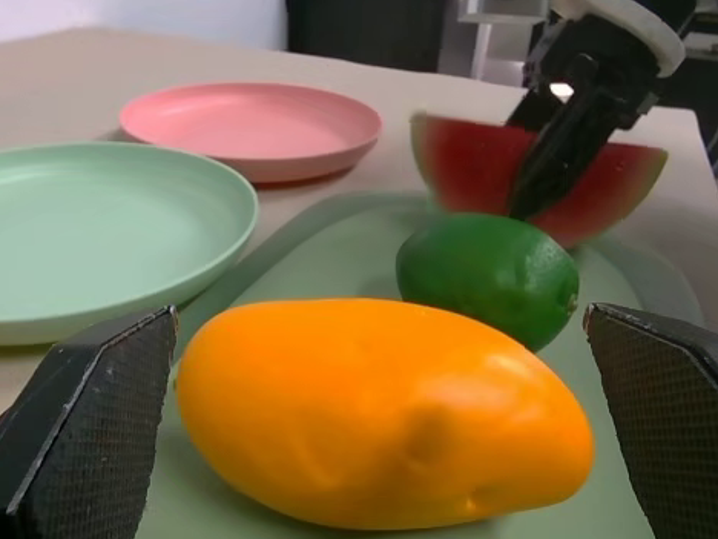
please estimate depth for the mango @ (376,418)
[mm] approximately 139 millimeters
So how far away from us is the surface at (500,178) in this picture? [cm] approximately 29.8 centimeters
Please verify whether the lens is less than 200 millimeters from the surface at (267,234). no
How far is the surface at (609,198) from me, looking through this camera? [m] approximately 0.302 meters
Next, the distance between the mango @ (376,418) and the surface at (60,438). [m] approximately 0.087 meters
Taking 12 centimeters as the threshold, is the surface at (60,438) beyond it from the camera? no
